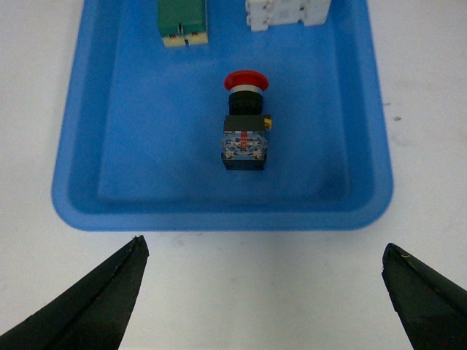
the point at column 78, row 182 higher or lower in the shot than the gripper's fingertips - higher
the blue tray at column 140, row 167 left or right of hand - left
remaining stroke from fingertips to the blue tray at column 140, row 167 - 15.7 centimetres
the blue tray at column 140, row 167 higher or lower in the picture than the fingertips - higher
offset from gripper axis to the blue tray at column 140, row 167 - 9.3 centimetres left and 5.3 centimetres down
